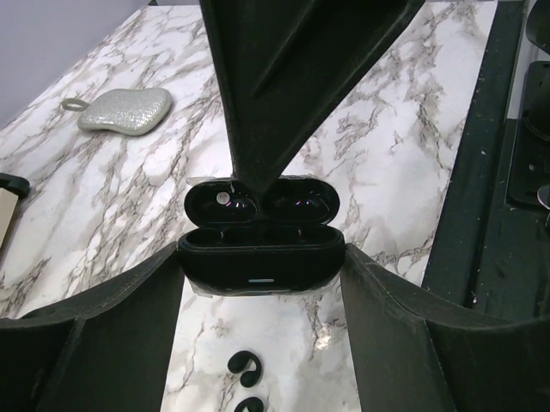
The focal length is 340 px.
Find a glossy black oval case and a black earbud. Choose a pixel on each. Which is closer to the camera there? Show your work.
Glossy black oval case: at (268, 244), depth ≈ 12.8 cm
Black earbud: at (239, 360), depth ≈ 26.1 cm
Compare the depths: 12.8 < 26.1
Closer: glossy black oval case
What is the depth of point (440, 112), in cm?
37.0
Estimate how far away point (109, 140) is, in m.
0.48
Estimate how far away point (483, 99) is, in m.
0.37
